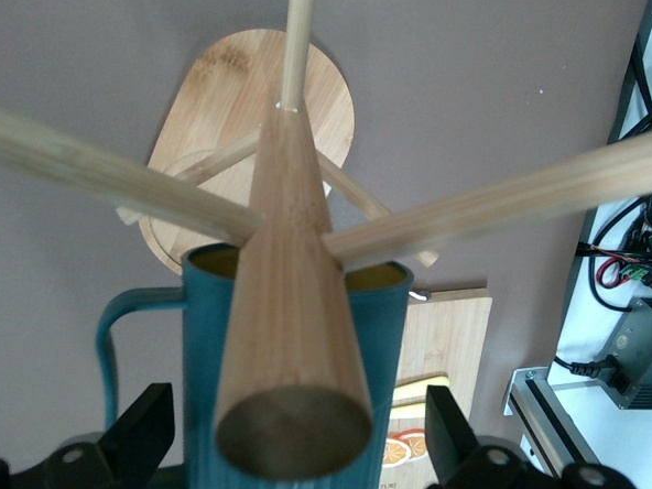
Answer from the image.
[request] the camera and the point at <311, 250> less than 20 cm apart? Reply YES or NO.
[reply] YES
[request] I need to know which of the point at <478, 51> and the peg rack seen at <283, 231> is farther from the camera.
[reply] the point at <478, 51>
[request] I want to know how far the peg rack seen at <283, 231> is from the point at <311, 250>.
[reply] 0.9 cm
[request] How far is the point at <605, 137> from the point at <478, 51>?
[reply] 13.9 cm
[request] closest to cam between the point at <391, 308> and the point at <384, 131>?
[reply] the point at <391, 308>
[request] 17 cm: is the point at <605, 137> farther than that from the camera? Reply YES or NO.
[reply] YES
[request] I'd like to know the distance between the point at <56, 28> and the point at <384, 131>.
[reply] 23.9 cm
